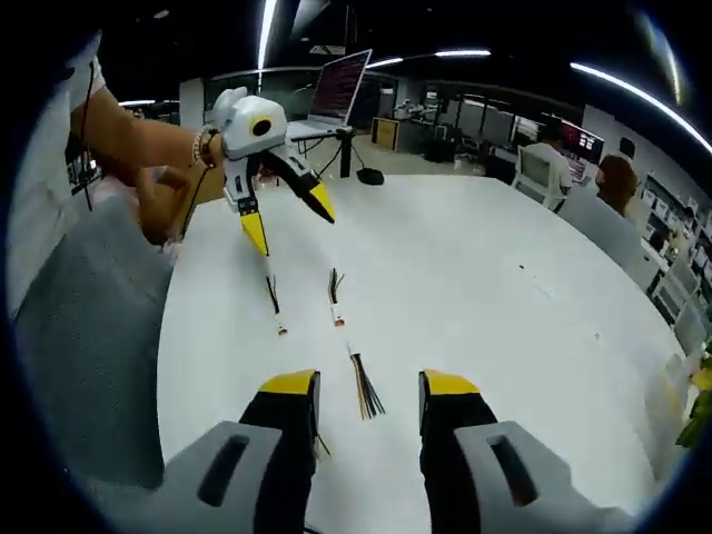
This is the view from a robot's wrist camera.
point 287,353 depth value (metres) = 0.223
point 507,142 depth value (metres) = 3.610
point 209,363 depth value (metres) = 0.196
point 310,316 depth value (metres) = 0.263
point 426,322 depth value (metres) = 0.270
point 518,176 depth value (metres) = 1.815
